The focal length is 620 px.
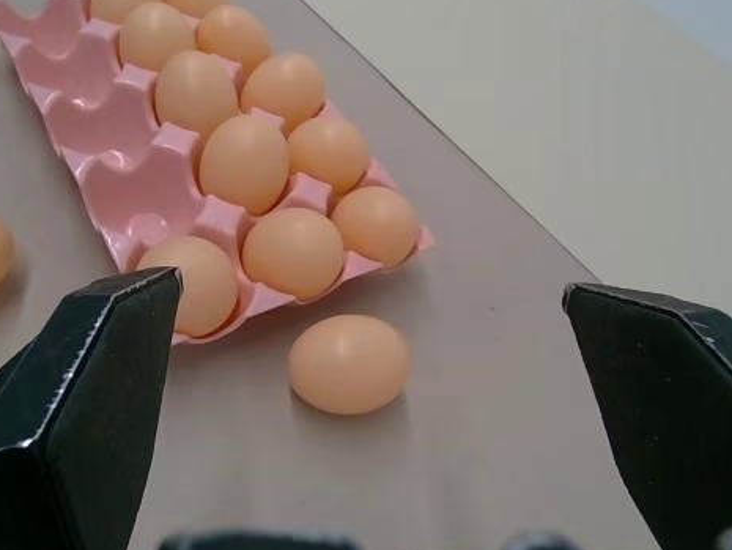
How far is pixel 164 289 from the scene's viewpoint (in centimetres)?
9.2

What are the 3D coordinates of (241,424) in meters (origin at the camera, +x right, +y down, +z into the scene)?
(-0.047, 0.056, 0.232)

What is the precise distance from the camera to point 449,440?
0.249 meters

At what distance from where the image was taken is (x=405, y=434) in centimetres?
24.6

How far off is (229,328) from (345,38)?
0.273 m

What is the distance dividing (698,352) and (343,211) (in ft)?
0.685

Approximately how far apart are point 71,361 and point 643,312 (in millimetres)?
68

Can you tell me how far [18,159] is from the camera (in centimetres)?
28.7

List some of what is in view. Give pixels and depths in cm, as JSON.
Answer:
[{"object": "seated corner egg", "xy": [194, 282], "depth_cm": 22.2}]

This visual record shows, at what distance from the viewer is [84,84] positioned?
1.010ft

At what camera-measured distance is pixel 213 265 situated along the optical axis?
8.98 inches

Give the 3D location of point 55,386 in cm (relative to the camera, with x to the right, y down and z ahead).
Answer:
(-3.1, 1.1, 6.0)

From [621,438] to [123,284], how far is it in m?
0.071

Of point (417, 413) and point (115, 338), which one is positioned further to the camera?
point (417, 413)

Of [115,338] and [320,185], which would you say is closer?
[115,338]

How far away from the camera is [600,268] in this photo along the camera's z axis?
0.345 m

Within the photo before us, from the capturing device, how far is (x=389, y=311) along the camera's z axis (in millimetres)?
287

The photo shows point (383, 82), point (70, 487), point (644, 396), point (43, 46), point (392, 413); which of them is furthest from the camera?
point (383, 82)
